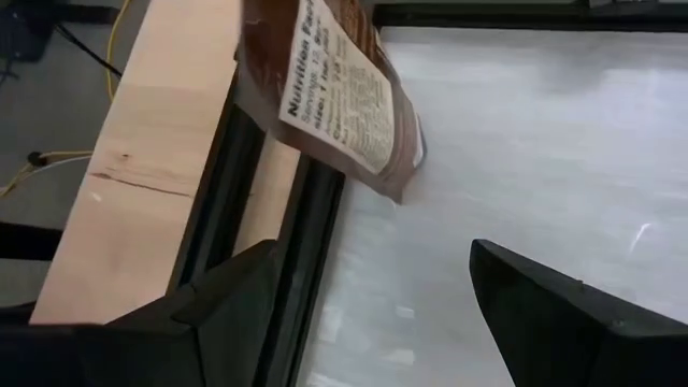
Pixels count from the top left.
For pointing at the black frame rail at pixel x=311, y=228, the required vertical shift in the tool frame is down.
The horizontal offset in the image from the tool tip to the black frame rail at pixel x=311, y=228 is 2.9 cm left.
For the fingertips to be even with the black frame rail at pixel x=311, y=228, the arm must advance 6.8 cm.
